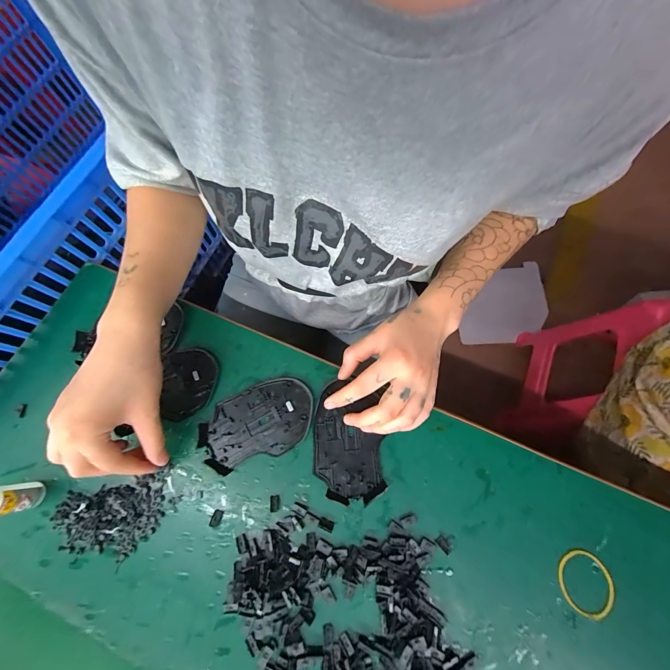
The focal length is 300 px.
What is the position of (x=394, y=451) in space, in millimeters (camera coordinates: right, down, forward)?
(59, 116, 300)

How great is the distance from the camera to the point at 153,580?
0.270 meters

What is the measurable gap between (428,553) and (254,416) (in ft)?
0.677

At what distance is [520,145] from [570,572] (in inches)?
13.61

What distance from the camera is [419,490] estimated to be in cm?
28.9

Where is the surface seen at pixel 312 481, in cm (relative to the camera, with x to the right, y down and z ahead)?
(-2.1, 14.2, 29.2)

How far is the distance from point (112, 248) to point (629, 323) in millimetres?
1005

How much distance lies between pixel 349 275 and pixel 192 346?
19.0cm

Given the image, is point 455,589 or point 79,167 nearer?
point 455,589

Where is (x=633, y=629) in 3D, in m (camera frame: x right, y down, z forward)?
(0.245, 0.241, 0.246)

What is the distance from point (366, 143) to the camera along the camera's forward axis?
0.184 m

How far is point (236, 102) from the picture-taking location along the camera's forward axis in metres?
0.181

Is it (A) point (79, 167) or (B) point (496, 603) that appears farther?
(A) point (79, 167)

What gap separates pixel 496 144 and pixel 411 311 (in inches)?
6.38

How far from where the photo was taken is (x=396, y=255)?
0.250m

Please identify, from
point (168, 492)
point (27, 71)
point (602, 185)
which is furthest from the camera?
point (27, 71)

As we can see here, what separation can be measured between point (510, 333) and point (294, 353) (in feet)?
3.398

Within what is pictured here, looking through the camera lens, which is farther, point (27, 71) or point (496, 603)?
point (27, 71)

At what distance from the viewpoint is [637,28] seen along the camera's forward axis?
0.140 meters

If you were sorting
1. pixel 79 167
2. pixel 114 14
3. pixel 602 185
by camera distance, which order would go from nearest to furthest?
pixel 114 14, pixel 602 185, pixel 79 167

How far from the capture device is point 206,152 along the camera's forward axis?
0.703 ft

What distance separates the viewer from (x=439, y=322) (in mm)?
312

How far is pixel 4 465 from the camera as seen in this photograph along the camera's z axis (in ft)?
1.014
